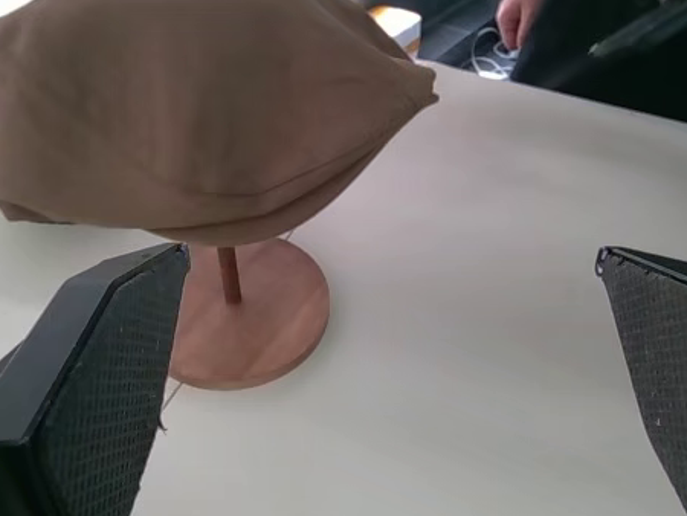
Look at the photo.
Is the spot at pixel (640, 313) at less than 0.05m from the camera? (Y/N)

N.

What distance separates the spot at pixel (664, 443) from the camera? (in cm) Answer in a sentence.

Relative to the camera, the spot at pixel (664, 443) sits at a depth of 8.6cm.

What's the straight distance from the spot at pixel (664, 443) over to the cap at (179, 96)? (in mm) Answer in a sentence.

The real-world distance between the spot at pixel (664, 443) and the cap at (179, 96) is approximately 222mm.

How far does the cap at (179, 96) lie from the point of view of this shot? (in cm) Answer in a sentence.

Seen from the camera, the cap at (179, 96) lies at a depth of 25.1cm.

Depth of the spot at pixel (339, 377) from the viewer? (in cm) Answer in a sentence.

Along the camera's viewing axis, the spot at pixel (339, 377) is 40.6cm out.

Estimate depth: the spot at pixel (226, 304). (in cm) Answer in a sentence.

From the lens, the spot at pixel (226, 304) is about 42.8cm away.

